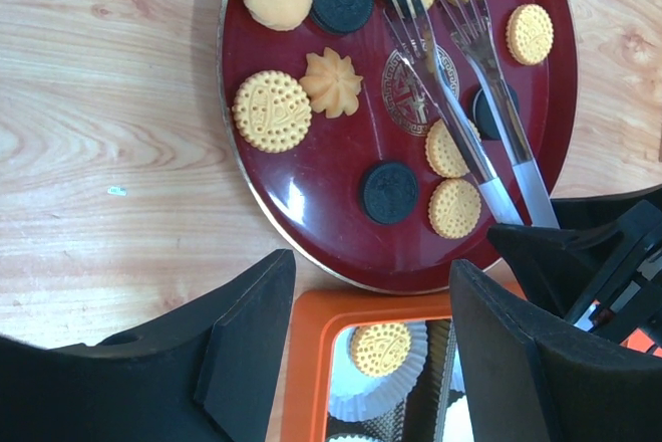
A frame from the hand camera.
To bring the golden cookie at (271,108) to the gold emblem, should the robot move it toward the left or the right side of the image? right
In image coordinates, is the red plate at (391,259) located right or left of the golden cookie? right
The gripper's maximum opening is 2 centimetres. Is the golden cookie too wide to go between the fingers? yes
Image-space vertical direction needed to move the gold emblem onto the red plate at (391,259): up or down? down
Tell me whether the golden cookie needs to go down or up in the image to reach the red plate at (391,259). down
